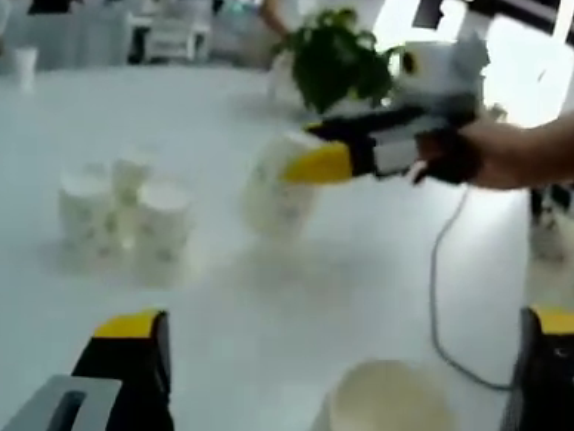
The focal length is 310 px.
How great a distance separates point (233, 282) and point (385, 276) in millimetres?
185

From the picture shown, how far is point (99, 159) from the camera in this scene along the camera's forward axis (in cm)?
41.2

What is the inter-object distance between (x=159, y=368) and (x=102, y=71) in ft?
3.266

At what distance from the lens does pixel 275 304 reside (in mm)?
300

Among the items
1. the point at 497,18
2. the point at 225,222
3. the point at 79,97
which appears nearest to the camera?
the point at 225,222

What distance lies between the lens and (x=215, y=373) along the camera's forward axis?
0.730 feet

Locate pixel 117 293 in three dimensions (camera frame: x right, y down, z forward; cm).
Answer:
(-15.7, 7.4, 25.3)

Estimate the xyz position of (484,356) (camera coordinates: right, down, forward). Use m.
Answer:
(0.212, 0.168, 0.279)

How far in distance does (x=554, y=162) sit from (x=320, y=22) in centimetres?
65.6

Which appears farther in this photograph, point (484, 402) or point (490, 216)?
point (490, 216)

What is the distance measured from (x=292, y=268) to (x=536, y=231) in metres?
3.300

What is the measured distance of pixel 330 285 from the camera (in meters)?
0.339

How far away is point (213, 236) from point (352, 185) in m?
0.302

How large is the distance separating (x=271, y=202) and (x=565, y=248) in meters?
3.577

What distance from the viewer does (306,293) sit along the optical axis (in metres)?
0.320

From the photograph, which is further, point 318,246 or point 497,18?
point 497,18

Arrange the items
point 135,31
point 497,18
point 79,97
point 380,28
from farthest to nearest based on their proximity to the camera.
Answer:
point 380,28 > point 497,18 > point 135,31 > point 79,97

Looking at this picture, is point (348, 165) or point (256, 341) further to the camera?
point (256, 341)

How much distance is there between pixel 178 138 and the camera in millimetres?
536

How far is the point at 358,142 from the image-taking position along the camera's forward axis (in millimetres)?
223

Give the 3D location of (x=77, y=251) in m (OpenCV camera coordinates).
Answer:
(-0.199, 0.039, 0.248)

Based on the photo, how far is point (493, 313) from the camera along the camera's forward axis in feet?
1.123

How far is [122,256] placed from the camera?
289mm
